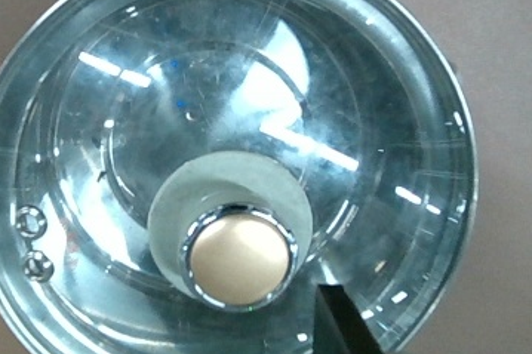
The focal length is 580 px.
To get my fingers lined up with the knob, which way and how far do I move sideways, in millimeters?
right 31
Give me the range from the camera to the knob. Give it in millimeters.
214
